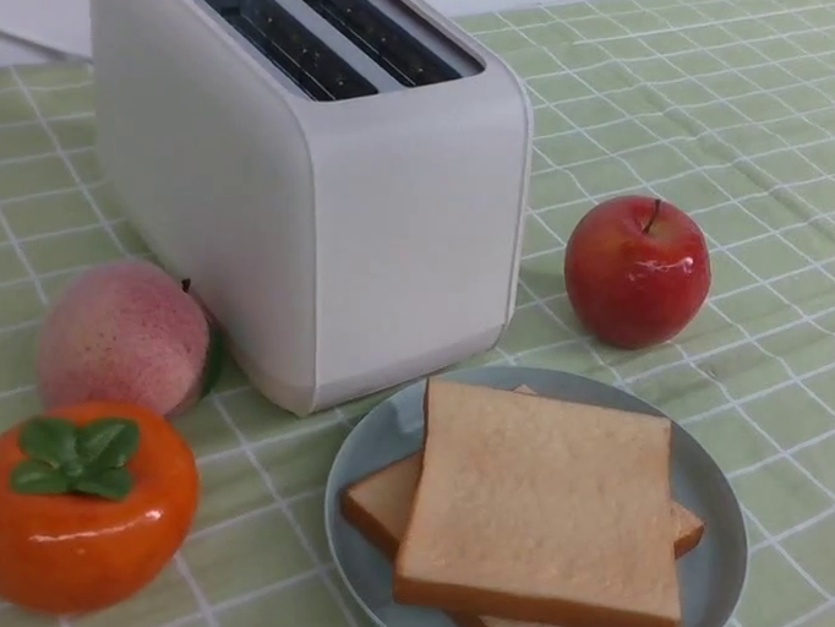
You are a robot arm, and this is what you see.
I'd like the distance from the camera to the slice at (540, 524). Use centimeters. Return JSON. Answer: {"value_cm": 45.4}
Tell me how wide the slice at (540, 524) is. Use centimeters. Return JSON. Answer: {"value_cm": 10.8}
